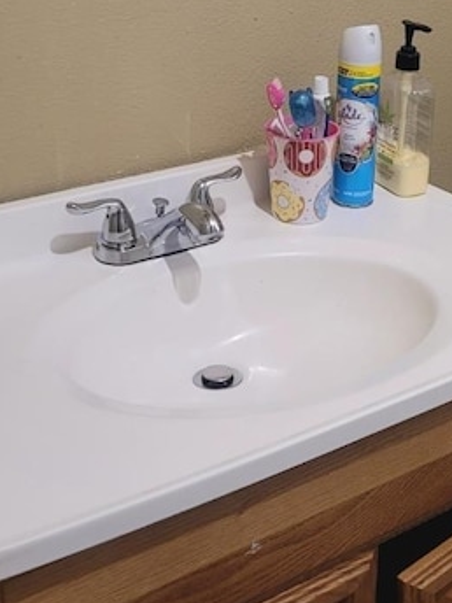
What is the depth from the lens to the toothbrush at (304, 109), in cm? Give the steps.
Edge pixels: (300, 88), (305, 137)
Real size across the view ≈ 5.9 cm
Size in the image = √((305 − 300)² + (137 − 88)²) = 49 px
Focal length ≈ 1100 px
Distance = focal length × real size ÷ size in the image = 1100 × 5.9 ÷ 49 = 132.4 cm
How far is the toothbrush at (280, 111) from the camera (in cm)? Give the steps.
Edge pixels: (274, 78), (285, 138)
Real size across the view ≈ 7.3 cm
Size in the image = √((285 − 274)² + (138 − 78)²) = 61 px
Distance = focal length × real size ÷ size in the image = 1100 × 7.3 ÷ 61 = 131.6 cm
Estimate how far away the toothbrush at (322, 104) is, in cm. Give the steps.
Edge pixels: (318, 75), (326, 134)
Real size across the view ≈ 7.4 cm
Size in the image = √((326 − 318)² + (134 − 75)²) = 60 px
Distance = focal length × real size ÷ size in the image = 1100 × 7.4 ÷ 60 = 135.7 cm
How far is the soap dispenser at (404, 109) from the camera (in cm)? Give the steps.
Edge pixels: (409, 20), (401, 198)
Real size across the view ≈ 23.5 cm
Size in the image = √((409 − 401)² + (198 − 20)²) = 178 px
Distance = focal length × real size ÷ size in the image = 1100 × 23.5 ÷ 178 = 145.2 cm
